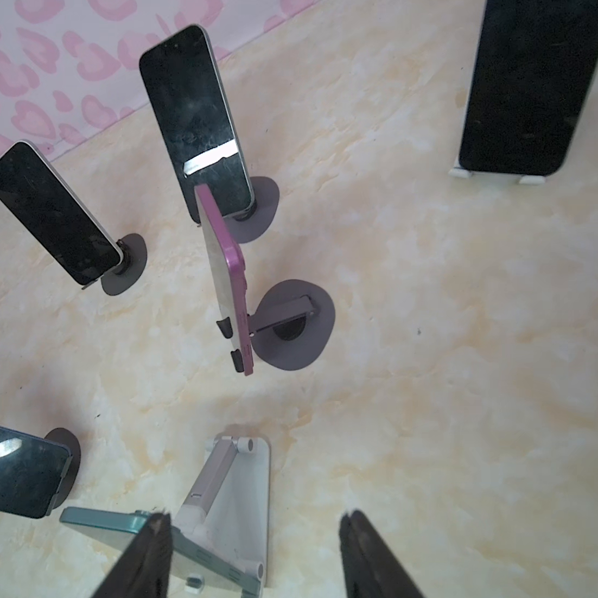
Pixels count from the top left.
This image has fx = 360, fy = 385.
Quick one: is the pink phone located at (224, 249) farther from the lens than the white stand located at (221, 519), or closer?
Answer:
Closer
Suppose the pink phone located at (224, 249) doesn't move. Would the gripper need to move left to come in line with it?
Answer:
Yes
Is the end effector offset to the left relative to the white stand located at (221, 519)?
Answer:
No
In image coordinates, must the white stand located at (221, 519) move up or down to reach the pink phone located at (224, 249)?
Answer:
Up
